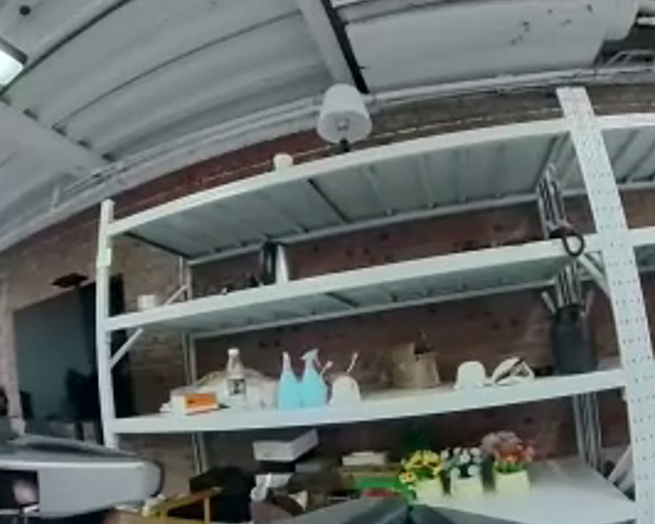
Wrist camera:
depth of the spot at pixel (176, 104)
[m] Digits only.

2.401

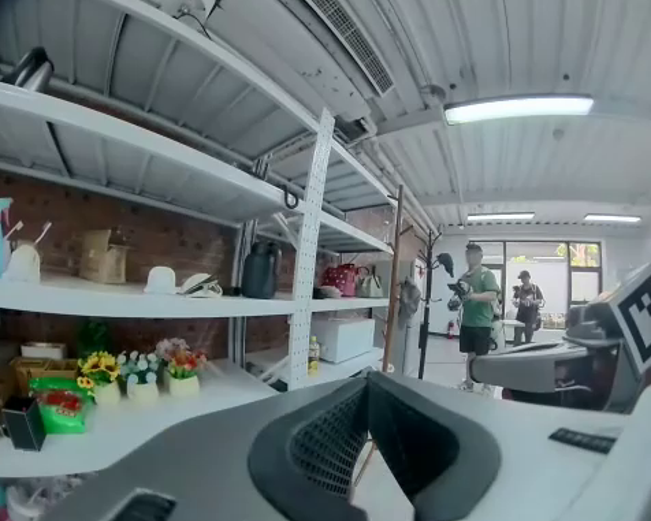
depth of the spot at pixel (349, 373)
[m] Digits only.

1.137

